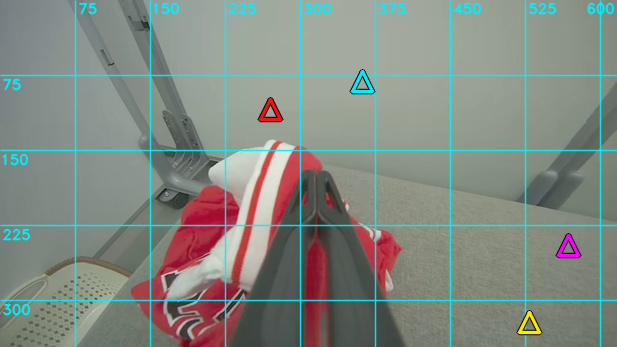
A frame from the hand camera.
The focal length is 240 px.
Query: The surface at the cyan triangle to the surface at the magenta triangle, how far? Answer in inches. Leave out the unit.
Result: 13.1
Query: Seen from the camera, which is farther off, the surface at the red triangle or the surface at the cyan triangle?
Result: surface at the red triangle
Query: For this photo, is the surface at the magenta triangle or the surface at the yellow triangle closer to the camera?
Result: surface at the yellow triangle
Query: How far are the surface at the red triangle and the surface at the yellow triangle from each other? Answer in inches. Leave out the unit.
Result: 17.7
